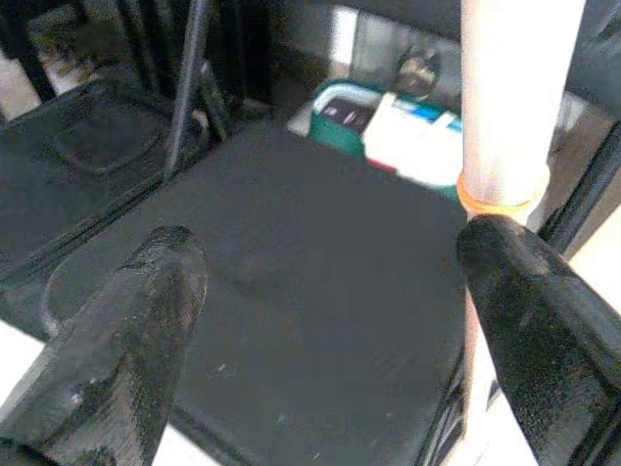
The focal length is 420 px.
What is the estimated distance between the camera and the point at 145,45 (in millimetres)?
1006

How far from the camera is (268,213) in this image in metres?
0.454

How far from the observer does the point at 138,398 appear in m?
0.065

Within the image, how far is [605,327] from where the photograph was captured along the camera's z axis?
63mm

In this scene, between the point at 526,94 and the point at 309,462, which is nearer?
the point at 526,94

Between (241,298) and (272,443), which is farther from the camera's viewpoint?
(241,298)

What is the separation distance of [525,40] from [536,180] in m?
0.037

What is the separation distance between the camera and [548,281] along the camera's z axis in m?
0.073

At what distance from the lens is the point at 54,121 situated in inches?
33.90

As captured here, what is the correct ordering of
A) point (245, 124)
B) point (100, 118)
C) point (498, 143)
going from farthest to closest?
1. point (100, 118)
2. point (245, 124)
3. point (498, 143)

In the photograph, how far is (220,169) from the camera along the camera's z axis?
495 mm

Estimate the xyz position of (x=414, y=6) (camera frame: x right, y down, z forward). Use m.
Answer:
(0.088, -0.191, 0.352)

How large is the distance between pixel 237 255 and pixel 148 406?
1.143 ft

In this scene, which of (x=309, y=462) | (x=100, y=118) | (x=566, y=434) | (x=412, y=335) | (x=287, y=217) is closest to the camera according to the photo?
(x=566, y=434)

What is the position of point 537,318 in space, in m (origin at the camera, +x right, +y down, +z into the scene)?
(0.039, 0.015, 0.072)

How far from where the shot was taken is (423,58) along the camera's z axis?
1.040 m

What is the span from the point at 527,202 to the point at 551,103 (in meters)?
0.027

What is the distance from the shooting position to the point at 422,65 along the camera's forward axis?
103.5cm

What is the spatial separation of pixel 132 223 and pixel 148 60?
29.92 inches

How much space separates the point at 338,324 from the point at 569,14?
0.321 meters

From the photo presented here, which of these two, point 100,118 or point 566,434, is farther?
point 100,118

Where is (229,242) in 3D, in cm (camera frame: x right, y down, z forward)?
(-8.2, 1.0, 42.6)

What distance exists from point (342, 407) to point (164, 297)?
28.3 cm
